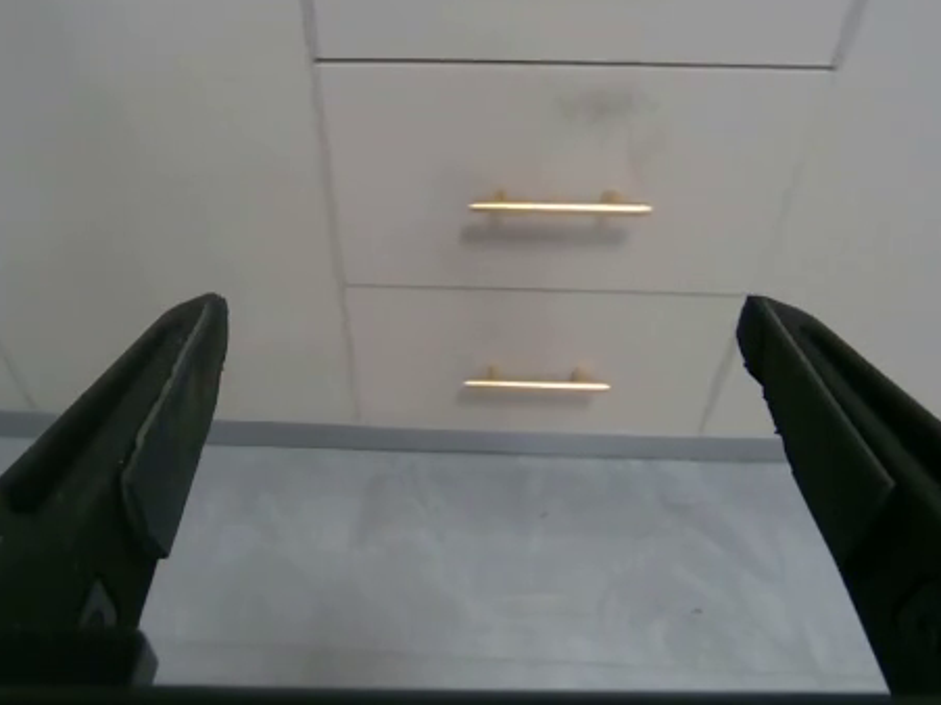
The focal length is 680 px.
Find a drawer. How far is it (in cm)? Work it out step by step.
Location: (683, 138)
Opposite edges: (333, 175), (790, 181)
Span in pixels = sqrt((790 - 333)^2 + (181 - 175)^2) = 457 px
Real span ≈ 40.5 cm
Depth = focal length * real span / span in pixels = 680 * 40.5 / 457 = 60.3 cm
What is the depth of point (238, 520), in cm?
84.3
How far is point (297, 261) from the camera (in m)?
0.672
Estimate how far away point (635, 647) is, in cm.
75.8
